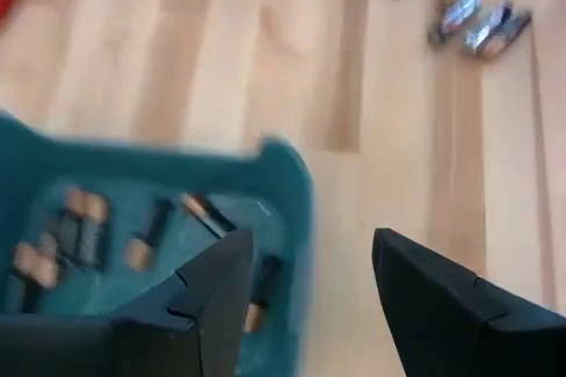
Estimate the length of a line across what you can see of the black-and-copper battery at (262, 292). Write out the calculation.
True span ≈ 4.7 cm
Endpoints: (253, 331), (272, 255)
Span in the image = √((272 - 253)² + (331 - 255)²) = 78 px
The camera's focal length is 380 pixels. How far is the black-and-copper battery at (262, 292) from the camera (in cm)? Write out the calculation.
Distance from the camera = focal length × true span / span in the image = 380 × 4.7 / 78 = 22.9 cm
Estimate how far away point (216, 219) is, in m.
0.247
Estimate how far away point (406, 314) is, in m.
0.084
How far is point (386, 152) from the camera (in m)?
0.272
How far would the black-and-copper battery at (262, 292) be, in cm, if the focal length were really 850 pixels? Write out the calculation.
Distance from the camera = focal length × true span / span in the image = 850 × 4.7 / 78 = 51.2 cm
